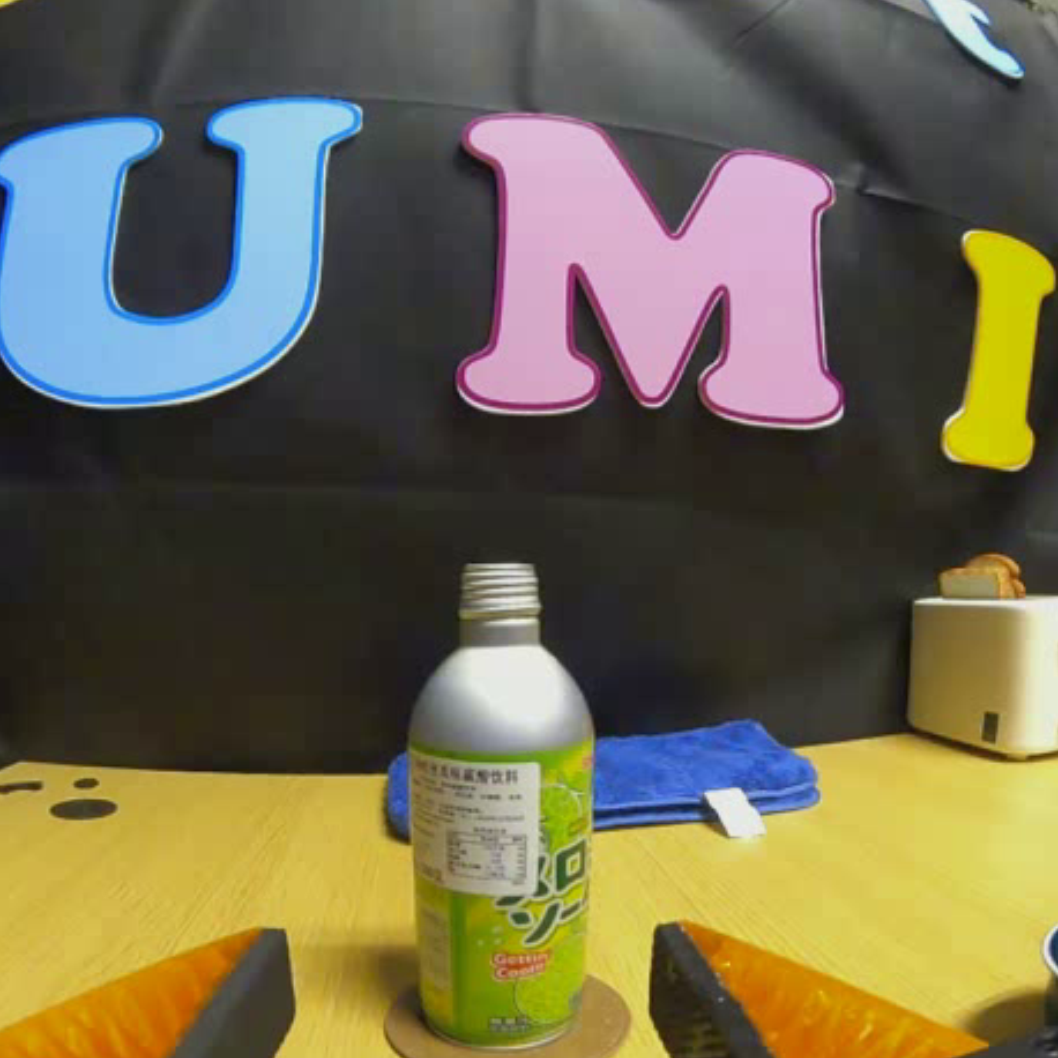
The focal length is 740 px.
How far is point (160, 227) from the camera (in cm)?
48.8
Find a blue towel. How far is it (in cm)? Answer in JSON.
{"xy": [661, 772], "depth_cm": 54.3}
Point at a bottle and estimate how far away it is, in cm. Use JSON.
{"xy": [497, 719], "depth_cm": 21.5}
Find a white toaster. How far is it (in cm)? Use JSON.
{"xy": [999, 650], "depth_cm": 54.4}
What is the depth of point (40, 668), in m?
0.57
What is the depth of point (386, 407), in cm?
54.7
